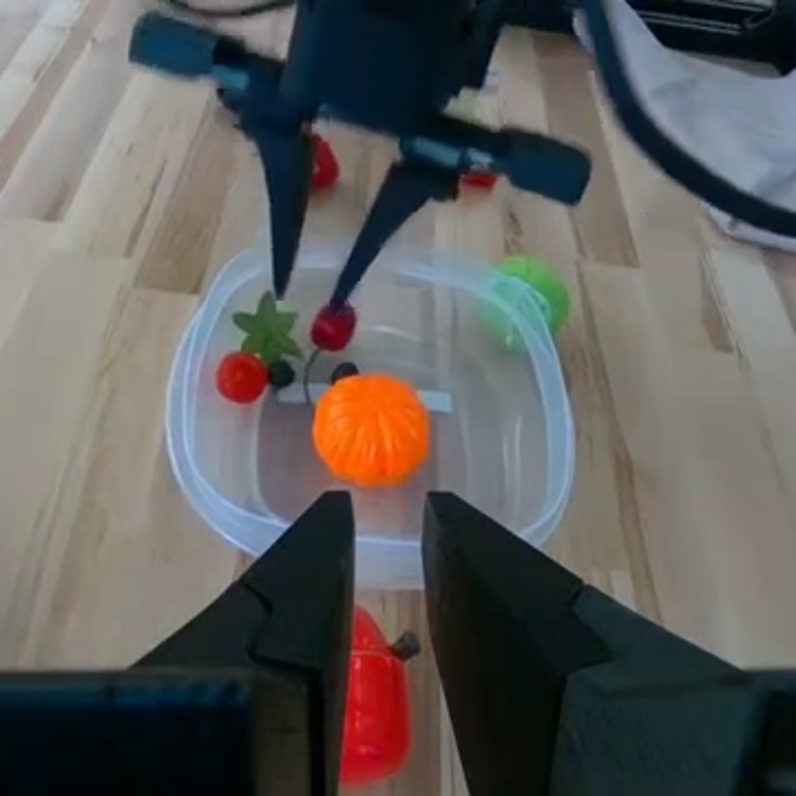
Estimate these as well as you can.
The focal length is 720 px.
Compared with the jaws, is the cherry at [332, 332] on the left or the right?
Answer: left
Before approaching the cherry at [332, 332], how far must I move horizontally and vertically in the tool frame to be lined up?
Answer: 0.012 metres to the left, 0.033 metres down
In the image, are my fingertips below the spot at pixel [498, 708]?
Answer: no
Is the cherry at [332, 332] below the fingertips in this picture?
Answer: no
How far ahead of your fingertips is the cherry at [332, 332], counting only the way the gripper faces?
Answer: 0.256 metres
